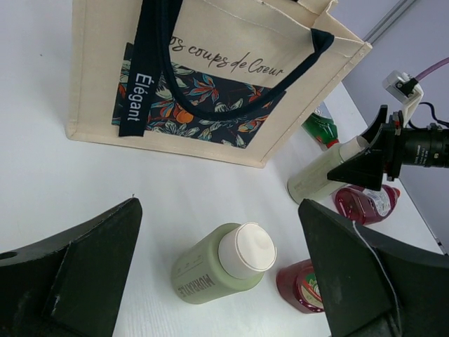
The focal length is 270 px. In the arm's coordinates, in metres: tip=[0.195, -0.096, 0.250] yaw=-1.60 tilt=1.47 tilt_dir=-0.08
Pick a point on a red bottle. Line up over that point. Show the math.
Red bottle: pixel (297, 283)
Going straight down, the gripper lands at: (135, 287)
Offset right in the image ~ 0.214 m
Offset up in the image ~ 0.017 m
Image right, in the arm's axes = (cos(yaw), sin(yaw)) = (cos(-1.60), sin(-1.60)) = (-0.029, -1.000)
Image up, in the arm's axes = (-sin(yaw), cos(yaw)) = (1.000, -0.029)
Move = offset right * image right + offset up * image up = 0.214 * (-0.029, -1.000) + 0.017 * (1.000, -0.029) = (0.011, -0.214) m
Target = tip + move = (0.195, -0.096) + (0.011, -0.214) = (0.206, -0.310) m
Length of the move = sqrt(0.011**2 + (-0.214)**2) = 0.214 m
Already lined up (within 0.02 m)? 0.214 >= 0.02, so no
